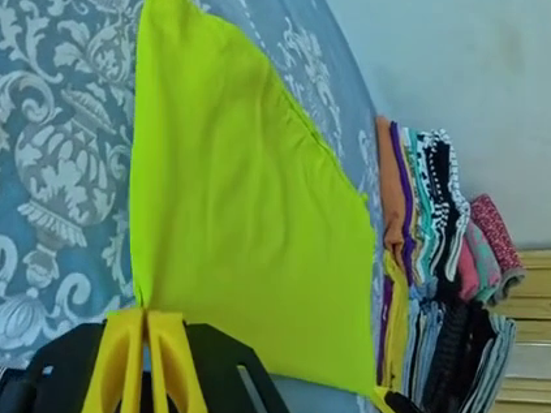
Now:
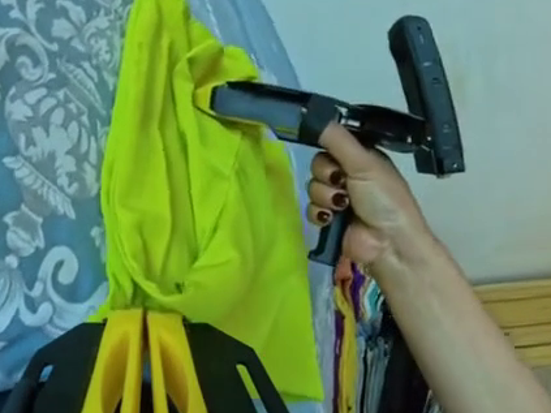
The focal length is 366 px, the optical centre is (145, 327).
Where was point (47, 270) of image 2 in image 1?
[63, 295]
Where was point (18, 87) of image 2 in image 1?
[26, 132]
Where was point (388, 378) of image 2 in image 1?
[441, 344]
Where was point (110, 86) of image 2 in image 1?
[119, 102]
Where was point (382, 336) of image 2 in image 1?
[436, 301]
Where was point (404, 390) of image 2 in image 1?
[456, 357]
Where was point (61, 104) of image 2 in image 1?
[69, 137]
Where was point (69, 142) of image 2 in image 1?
[79, 173]
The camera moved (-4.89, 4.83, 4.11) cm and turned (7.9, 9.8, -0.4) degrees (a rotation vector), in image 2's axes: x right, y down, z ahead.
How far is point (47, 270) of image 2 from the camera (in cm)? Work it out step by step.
In image 1: (63, 295)
Lens distortion: small
Without the rotation = (63, 295) rotated by (-7.9, -9.8, 0.4) degrees = (-6, 344)
Disparity in y = 344 - 270 = 74 px
Pixels from centre = 344 - 327 = 17 px
Depth = (focal length · move down - pixels from centre · move ahead) / disparity = (366 · 4.83 - 17 · 4.11) / 74 = (1767.78 - 69.87) / 74 = 1697.91 / 74 = 22.9 cm
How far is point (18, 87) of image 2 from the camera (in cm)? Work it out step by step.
In image 1: (26, 132)
Lens distortion: too large to triangulate
Depth by eye ≈ 21.6 cm
